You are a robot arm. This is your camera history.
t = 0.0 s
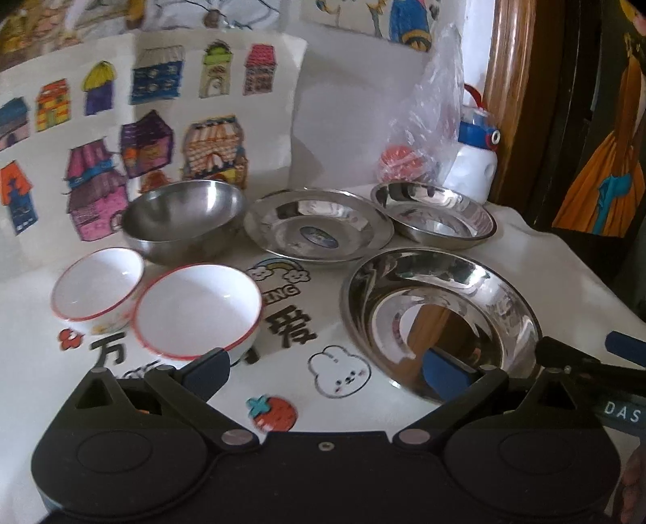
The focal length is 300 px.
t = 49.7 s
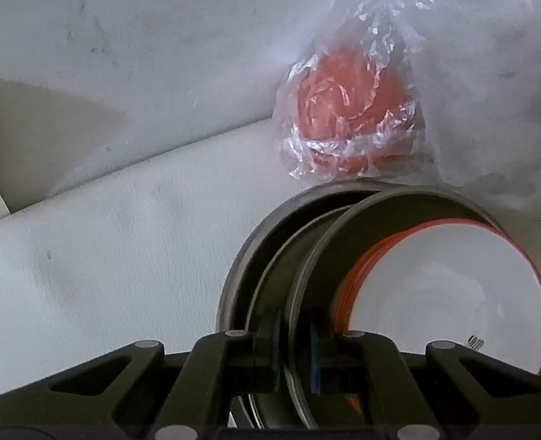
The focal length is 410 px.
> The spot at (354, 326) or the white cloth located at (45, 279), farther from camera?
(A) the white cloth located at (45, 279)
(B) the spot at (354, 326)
A
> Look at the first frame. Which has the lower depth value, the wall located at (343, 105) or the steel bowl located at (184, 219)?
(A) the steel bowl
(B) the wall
A
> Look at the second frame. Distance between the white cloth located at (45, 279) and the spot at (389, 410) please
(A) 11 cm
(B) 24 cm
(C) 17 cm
C
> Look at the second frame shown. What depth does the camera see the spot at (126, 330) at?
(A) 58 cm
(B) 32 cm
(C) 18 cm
C
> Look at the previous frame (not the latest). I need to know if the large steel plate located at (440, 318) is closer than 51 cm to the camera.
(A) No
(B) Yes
B
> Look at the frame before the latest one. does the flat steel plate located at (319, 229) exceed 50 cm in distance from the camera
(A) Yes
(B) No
B
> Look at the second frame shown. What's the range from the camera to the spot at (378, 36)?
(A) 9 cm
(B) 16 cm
B
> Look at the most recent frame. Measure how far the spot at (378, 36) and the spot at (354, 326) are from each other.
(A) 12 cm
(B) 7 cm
A
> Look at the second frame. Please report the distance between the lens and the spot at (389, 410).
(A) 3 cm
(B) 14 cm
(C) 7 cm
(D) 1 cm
C
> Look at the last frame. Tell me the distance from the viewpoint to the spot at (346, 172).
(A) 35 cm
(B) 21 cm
B
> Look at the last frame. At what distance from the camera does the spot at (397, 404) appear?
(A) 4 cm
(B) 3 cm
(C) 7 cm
C
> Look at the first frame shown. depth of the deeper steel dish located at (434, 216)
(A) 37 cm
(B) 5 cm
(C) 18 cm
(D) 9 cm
A
